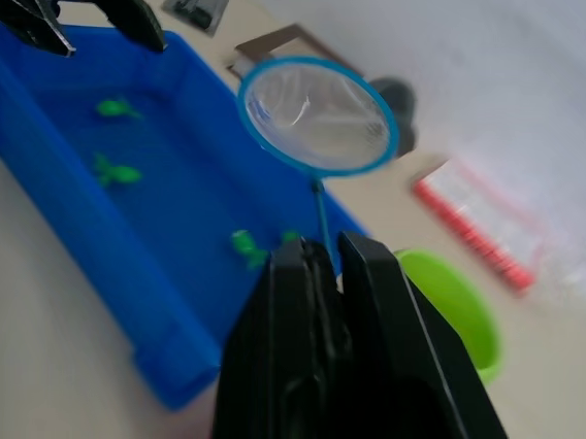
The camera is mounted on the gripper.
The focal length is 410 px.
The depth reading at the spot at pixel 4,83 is 22.3 cm.
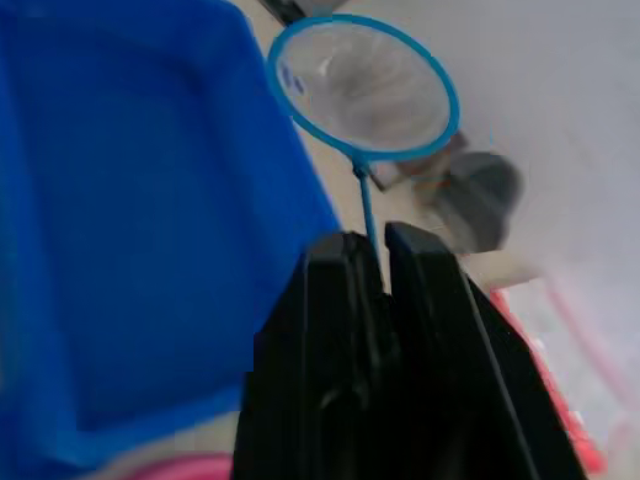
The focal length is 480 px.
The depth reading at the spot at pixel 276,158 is 35.1 cm.
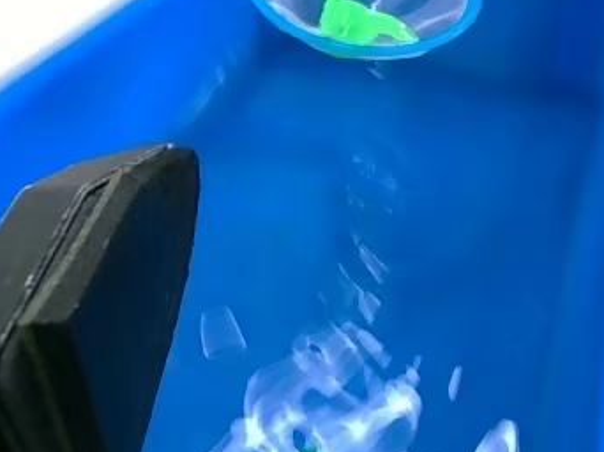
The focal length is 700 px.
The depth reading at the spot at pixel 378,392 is 20.0 cm.
